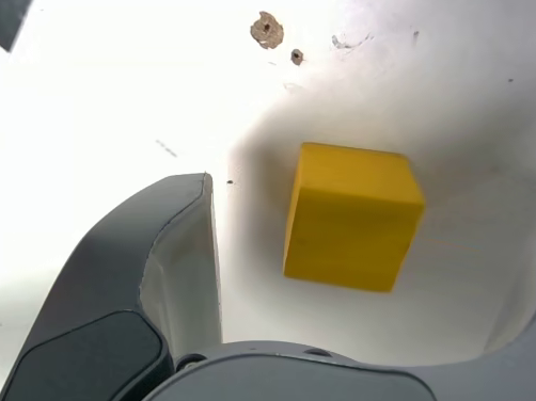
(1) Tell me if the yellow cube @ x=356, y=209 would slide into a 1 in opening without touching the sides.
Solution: No.
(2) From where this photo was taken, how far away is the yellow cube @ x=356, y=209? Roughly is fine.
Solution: 14 cm.
